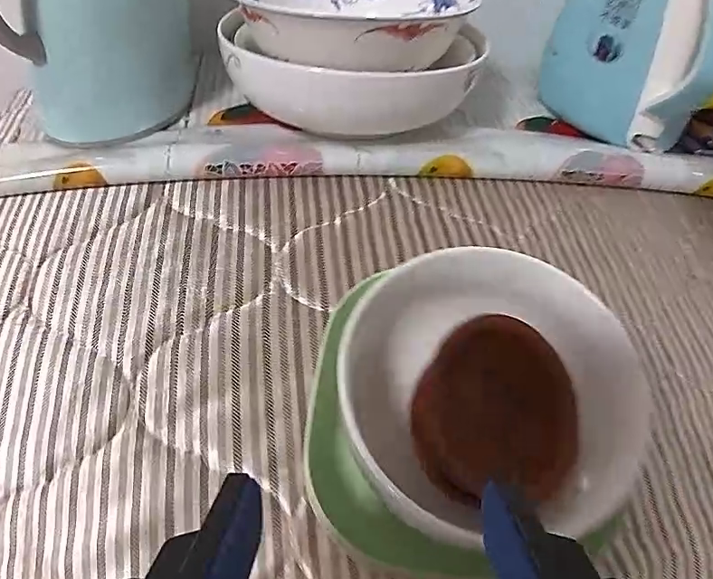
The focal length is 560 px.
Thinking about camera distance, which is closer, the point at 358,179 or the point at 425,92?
the point at 425,92

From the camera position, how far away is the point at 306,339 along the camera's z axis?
290 mm

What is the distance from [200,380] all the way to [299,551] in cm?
9.9

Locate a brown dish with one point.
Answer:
[495,411]

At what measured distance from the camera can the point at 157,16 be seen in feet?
1.11

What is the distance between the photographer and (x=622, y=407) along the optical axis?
0.665 ft

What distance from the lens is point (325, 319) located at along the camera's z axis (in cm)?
29.9

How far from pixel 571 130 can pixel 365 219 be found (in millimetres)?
233

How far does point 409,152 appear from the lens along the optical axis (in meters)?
0.37

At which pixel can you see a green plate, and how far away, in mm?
(355, 515), 196 mm

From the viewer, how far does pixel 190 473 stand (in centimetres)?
23.7

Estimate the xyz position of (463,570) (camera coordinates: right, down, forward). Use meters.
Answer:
(0.040, 0.103, 0.184)

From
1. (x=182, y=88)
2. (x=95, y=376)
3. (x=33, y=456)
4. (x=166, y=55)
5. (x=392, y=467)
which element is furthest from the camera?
(x=182, y=88)

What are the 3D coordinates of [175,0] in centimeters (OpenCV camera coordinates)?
(-13.0, -21.1, 34.9)

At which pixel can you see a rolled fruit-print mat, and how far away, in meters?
(346, 162), 0.363 meters

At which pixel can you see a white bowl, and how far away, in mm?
(563,307), 223 mm

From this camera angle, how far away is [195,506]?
0.23 metres

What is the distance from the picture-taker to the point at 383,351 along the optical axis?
0.20 meters

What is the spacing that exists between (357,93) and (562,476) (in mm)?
243

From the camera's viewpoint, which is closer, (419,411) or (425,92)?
(419,411)

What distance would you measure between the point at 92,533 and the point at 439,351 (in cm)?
17.2
